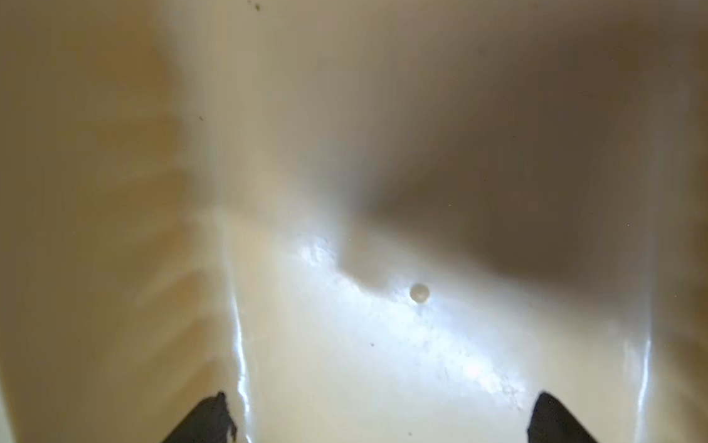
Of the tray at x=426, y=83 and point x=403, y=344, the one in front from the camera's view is the tray at x=426, y=83.
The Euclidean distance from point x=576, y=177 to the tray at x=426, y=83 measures 0.047 meters.
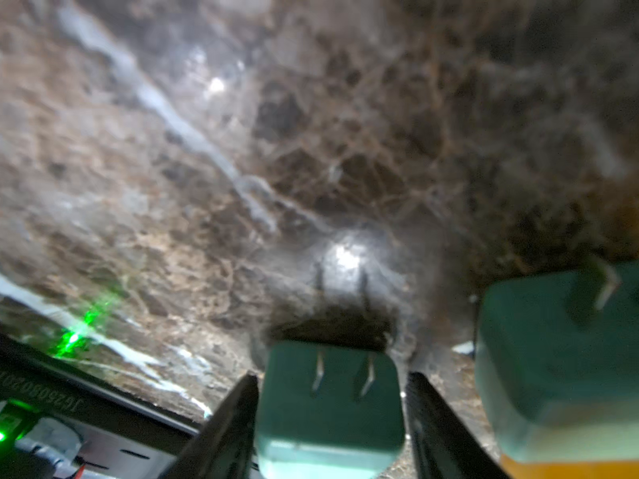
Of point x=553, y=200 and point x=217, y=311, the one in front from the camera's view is point x=553, y=200.
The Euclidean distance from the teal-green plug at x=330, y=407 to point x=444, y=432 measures 0.029 meters.
